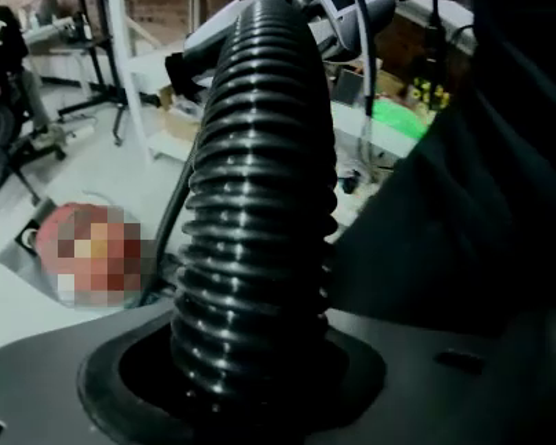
Prompt: Tell me the distance from the viewpoint to the point at <205, 15>.
1) 123.6 cm
2) 180.4 cm
3) 84.6 cm
4) 263.3 cm
Response: 3) 84.6 cm

Prompt: depth from camera for the point at <75, 149>
1) 44.7 cm
2) 94.5 cm
3) 199.6 cm
Response: 2) 94.5 cm

Prompt: distance from the point at <145, 247> to the point at <205, 15>?
1) 136.4 cm
2) 264.0 cm
Response: 1) 136.4 cm

Prompt: What's the z-distance of the point at <145, 247> from the camera?
1) 29.8 cm
2) 52.8 cm
Response: 2) 52.8 cm

Prompt: Which is more close to camera, the point at <109, 216> or the point at <358, 167>?
1) the point at <358, 167>
2) the point at <109, 216>
Response: 2) the point at <109, 216>

Prompt: Determine the distance from the point at <358, 167> to the point at <51, 178>.
1) 56.3 cm
2) 323.8 cm
3) 180.7 cm
4) 100.8 cm
Response: 3) 180.7 cm

